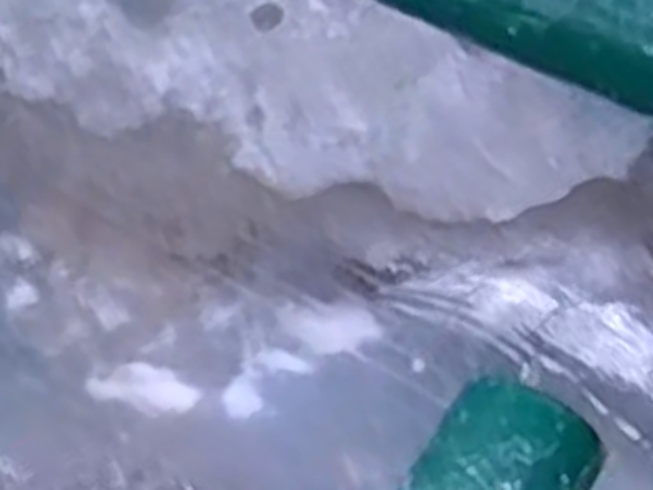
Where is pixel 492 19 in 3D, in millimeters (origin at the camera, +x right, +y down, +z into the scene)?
(106, -144, 826)

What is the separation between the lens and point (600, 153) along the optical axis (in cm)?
148.7

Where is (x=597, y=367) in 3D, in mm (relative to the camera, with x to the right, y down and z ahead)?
(293, 133, 1387)

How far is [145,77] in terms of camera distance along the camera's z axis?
1.548 m

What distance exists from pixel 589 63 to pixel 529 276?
0.653 m

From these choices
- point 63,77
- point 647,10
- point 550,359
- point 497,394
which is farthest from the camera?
point 63,77

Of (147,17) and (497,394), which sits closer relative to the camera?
(497,394)

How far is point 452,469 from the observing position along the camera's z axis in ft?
2.107

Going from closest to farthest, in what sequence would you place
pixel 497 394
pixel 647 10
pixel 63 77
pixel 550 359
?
pixel 497 394
pixel 647 10
pixel 550 359
pixel 63 77

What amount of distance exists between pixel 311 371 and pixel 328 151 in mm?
282

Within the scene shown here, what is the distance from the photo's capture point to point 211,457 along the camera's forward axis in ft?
4.360

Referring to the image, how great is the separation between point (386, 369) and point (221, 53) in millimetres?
452

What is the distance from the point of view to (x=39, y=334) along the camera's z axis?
138.4cm

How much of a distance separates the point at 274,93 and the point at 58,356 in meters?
0.408

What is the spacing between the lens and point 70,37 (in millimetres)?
1574

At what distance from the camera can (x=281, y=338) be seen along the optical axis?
1393 mm

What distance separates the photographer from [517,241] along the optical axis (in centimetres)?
146.0

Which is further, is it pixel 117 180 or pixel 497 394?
pixel 117 180

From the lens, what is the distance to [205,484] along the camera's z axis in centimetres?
131.5

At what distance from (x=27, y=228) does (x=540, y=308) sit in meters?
0.584

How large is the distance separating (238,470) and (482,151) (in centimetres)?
47.0

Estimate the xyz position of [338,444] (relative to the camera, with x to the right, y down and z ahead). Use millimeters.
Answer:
(12, 206, 1324)

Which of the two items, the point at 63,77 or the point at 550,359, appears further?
the point at 63,77
